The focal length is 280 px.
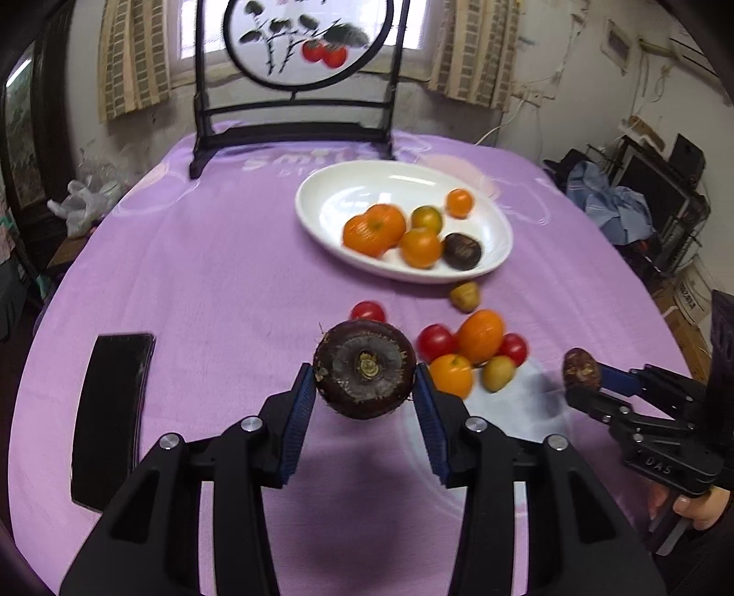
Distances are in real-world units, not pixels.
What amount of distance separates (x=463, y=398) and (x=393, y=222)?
174mm

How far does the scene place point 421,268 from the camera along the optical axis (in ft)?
0.871

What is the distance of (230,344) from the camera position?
0.203 metres

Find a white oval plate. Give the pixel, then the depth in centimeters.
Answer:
[321, 188], 33.7 centimeters

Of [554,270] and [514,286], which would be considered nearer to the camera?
[514,286]

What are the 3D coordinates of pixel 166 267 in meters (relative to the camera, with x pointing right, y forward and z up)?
(-0.206, 0.242, 0.036)

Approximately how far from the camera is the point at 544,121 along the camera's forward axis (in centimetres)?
93.8

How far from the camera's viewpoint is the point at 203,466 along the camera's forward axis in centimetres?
6.2

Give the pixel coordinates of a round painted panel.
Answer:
[306, 38]

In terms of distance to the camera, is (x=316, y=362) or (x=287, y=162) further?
(x=287, y=162)

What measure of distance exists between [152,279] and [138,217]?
0.476 ft

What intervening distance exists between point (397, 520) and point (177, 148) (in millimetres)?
723

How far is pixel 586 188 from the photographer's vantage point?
84.0 centimetres

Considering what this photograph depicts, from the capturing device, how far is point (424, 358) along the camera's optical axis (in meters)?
0.205

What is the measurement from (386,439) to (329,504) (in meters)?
0.058

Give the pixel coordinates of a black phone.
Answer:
[112,417]

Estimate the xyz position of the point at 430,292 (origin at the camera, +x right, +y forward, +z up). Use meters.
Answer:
(0.064, 0.263, 0.009)

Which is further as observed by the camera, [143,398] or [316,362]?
[143,398]

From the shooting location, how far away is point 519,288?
287mm

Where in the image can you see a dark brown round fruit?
(364, 367)

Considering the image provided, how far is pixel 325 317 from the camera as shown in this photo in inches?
9.11
